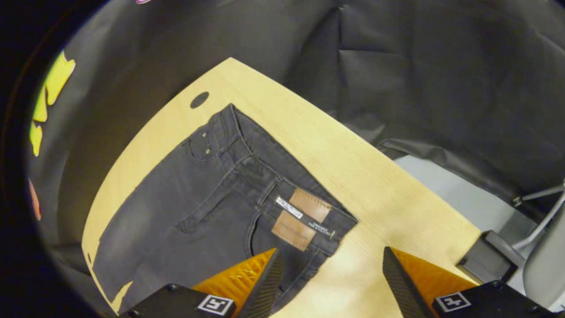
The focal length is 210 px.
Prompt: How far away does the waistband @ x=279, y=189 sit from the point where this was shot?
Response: 26.1 centimetres

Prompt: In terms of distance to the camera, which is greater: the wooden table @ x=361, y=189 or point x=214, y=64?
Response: point x=214, y=64

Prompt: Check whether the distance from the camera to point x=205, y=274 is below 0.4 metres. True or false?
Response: true

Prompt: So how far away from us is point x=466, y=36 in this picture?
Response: 31.3 centimetres

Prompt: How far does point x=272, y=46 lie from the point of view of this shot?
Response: 55.3 centimetres

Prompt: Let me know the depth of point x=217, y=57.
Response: 51.8 centimetres

